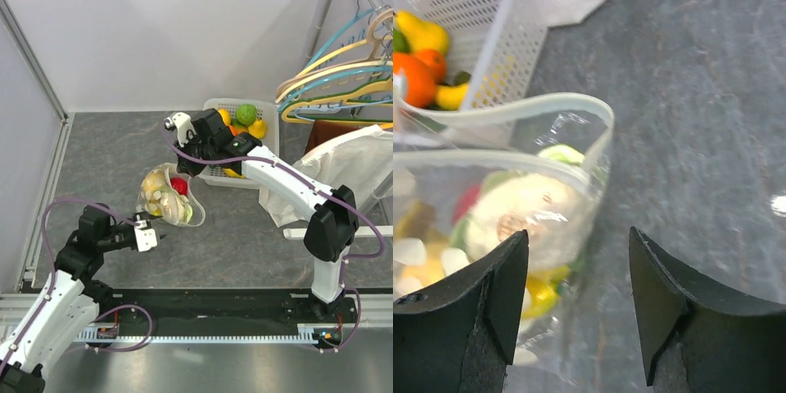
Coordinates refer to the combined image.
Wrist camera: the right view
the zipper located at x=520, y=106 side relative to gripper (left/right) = left
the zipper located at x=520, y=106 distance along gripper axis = 112 millimeters
